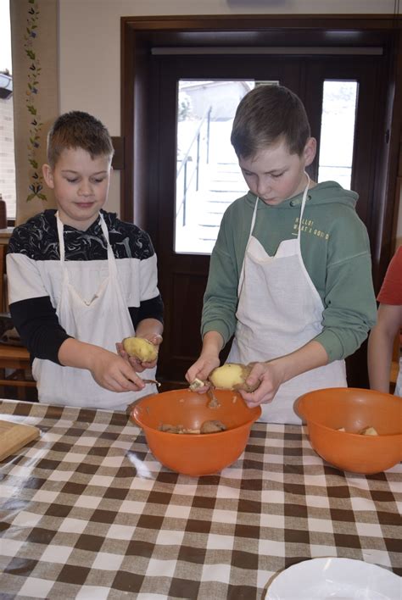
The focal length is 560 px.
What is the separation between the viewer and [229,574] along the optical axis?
2.76ft

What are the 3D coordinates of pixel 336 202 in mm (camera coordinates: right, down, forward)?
(353, -253, 1449)

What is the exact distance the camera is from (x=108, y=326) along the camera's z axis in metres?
1.64

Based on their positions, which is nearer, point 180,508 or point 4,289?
point 180,508

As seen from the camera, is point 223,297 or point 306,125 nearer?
point 306,125

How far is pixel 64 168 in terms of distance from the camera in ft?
4.95

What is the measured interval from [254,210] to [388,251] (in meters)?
1.76

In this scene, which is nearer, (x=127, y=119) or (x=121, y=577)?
(x=121, y=577)

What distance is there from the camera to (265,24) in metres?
2.90

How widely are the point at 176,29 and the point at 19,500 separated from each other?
271 centimetres

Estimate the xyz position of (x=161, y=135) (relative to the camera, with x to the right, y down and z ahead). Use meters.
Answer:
(-0.25, -1.06, 3.56)

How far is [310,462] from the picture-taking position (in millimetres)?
1166

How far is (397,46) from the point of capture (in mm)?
2871

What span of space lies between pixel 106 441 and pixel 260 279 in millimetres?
602

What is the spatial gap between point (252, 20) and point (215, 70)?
0.55 meters

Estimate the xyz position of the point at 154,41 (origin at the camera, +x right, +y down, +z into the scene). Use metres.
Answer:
(-0.27, -1.53, 3.29)

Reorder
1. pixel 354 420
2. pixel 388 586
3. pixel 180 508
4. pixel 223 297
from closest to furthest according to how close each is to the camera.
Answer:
1. pixel 388 586
2. pixel 180 508
3. pixel 354 420
4. pixel 223 297

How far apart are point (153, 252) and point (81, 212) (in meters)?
0.28

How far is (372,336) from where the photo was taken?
1712mm

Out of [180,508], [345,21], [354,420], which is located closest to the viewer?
[180,508]

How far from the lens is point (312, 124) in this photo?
3395 millimetres

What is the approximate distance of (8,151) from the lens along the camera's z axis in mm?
3979

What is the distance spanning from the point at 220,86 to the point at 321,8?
791mm
